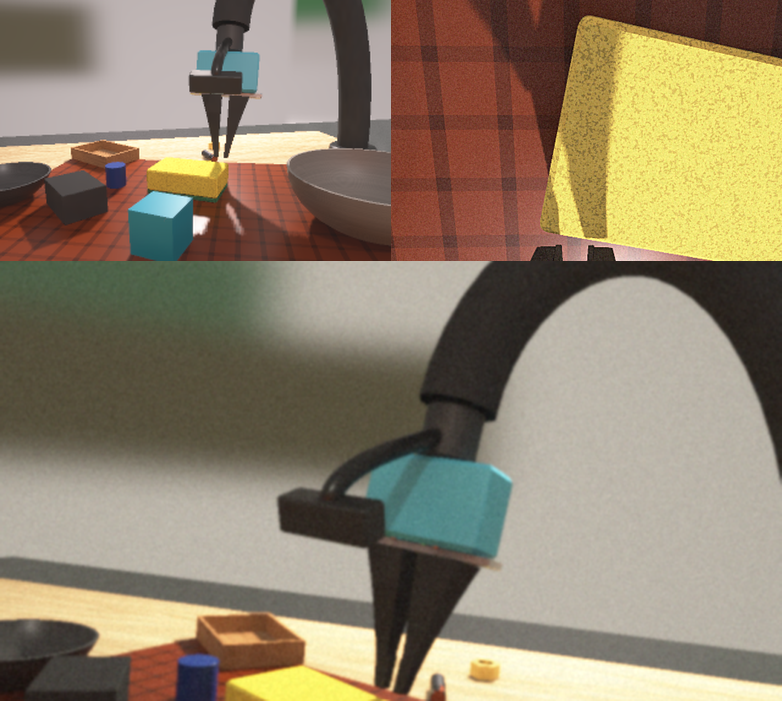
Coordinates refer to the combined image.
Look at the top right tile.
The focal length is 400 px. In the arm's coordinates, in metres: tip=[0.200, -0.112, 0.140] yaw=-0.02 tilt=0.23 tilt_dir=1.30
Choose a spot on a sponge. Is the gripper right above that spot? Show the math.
Sponge: at (707, 152)
Where the gripper would land: (578, 195)
Error right in the image ≈ 0.041 m
Error up in the image ≈ 0.032 m
Image right, in the arm's axes = (cos(yaw), sin(yaw)) = (cos(-0.02), sin(-0.02)) = (1.000, -0.020)
Image up, in the arm's axes = (-sin(yaw), cos(yaw)) = (0.020, 1.000)
Move = error right · image right + error up · image up = 0.041 · (1.000, -0.020) + 0.032 · (0.020, 1.000) = (0.042, 0.031) m
New position = tip + move = (0.200, -0.112) + (0.042, 0.031) = (0.242, -0.081) m
Distance to move = √(0.042² + 0.031²) = 0.052 m
Lined up (within 0.02 m)? 0.052 ≥ 0.02, so no
